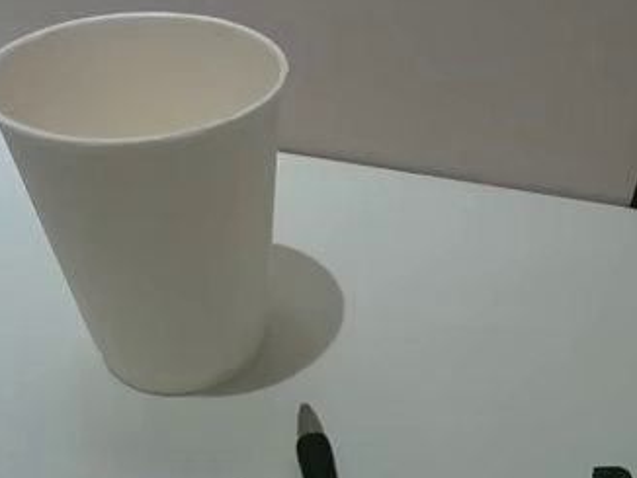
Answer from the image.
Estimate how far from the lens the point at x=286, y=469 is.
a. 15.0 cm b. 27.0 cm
b.
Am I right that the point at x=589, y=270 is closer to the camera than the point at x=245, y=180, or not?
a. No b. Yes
a.
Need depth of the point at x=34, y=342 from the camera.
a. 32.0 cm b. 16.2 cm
a.
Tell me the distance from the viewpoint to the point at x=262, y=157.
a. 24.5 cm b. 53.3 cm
a.
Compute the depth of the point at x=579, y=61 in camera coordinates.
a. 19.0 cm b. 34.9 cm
b.
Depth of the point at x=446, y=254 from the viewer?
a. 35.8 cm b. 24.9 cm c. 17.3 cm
a.
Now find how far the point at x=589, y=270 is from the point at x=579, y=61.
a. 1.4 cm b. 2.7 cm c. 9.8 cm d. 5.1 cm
c.
